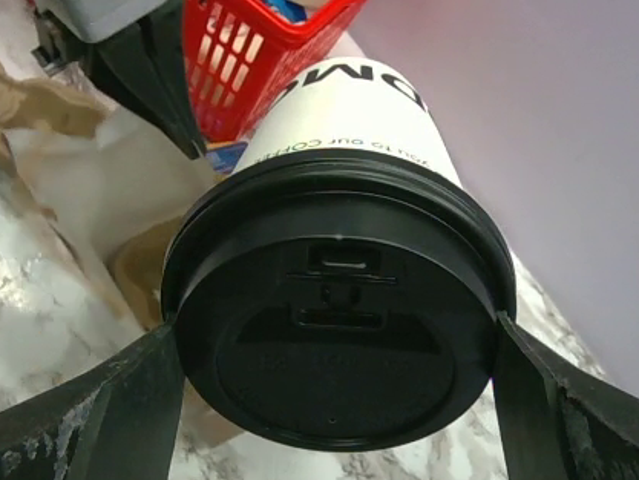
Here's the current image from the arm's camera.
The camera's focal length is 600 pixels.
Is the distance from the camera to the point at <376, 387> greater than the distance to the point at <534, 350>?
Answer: yes
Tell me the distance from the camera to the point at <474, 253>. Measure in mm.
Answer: 132
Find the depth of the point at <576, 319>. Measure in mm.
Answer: 818
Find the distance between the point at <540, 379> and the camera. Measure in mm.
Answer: 105
